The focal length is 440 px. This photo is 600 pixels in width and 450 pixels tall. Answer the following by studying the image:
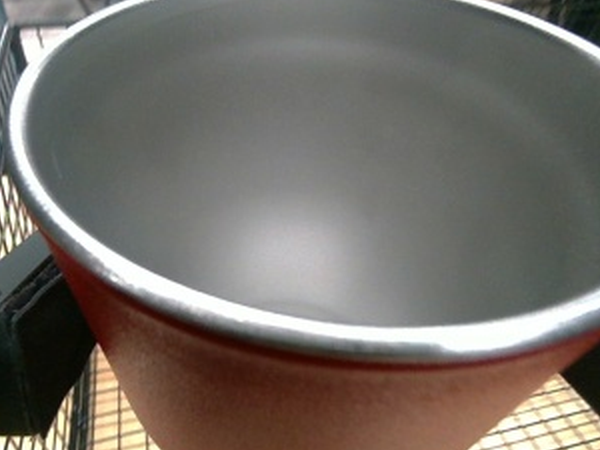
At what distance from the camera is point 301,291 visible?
0.455ft

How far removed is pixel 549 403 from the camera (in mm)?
251

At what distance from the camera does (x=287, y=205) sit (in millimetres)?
130

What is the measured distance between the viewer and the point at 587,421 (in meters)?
0.245
